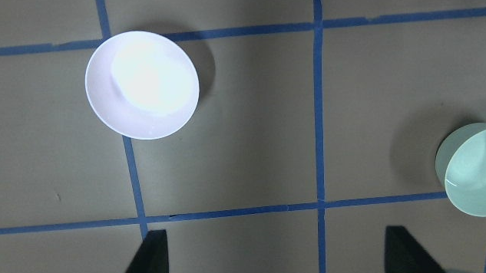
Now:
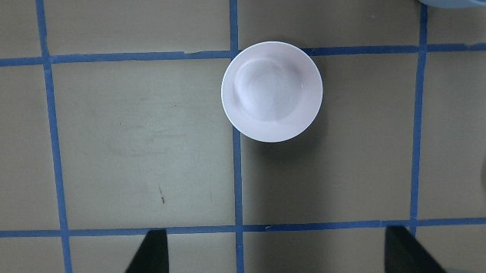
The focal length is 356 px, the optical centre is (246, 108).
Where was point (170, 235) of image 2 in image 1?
[73, 230]
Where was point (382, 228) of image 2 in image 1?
[290, 213]
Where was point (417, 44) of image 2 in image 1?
[311, 21]
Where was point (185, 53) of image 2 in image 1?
[53, 44]
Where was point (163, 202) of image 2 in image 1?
[60, 199]
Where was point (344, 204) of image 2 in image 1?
[247, 191]
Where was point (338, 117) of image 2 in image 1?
[231, 104]
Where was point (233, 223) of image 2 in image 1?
[136, 215]
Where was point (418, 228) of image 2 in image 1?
[326, 210]
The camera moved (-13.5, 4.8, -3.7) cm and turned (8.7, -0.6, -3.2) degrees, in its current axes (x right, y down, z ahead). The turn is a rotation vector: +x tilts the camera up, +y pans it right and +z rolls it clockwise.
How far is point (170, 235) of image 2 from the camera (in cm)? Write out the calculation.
Match in image 1: (73, 230)
Lens distortion: small
Without the rotation = (73, 230) rotated by (-8.7, 0.6, 3.2) degrees = (58, 283)
Shift in x = 58 - 170 = -112 px
Pixels from centre = 58 - 246 = -188 px
Depth = (focal length * move right - pixels from centre * move ahead) / shift = (356 * (-13.5) - (-188) * (-3.7)) / (-112) = (-4806 - 695.6) / (-112) = -5501.6 / (-112) = 49.1 cm
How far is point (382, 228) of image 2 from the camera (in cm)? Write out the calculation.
Match in image 1: (290, 213)
Lens distortion: small
Without the rotation = (290, 213) rotated by (-8.7, 0.6, 3.2) degrees = (289, 278)
Shift in x = 289 - 382 = -93 px
Pixels from centre = 289 - 246 = 43 px
Depth = (focal length * move right - pixels from centre * move ahead) / shift = (356 * (-13.5) - 43 * (-3.7)) / (-93) = (-4806 - (-159.1)) / (-93) = -4646.9 / (-93) = 50.0 cm
